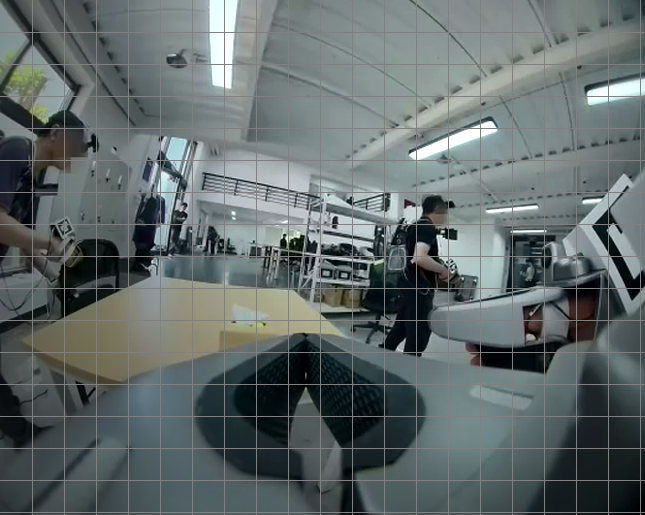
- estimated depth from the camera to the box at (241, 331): 45 centimetres
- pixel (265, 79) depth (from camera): 141 centimetres
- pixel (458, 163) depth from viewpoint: 220 centimetres
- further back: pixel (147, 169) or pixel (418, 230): pixel (147, 169)
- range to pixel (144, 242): 218 centimetres
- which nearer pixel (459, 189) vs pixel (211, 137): pixel (211, 137)
